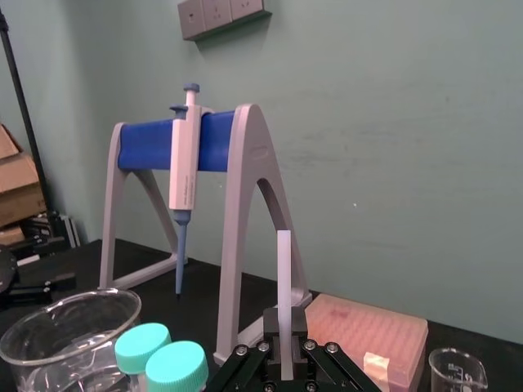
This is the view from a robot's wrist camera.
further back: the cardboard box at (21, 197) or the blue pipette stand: the cardboard box
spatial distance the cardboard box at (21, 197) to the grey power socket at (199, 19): 1318 mm
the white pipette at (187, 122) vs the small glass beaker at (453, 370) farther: the white pipette
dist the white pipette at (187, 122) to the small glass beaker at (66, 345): 243 mm
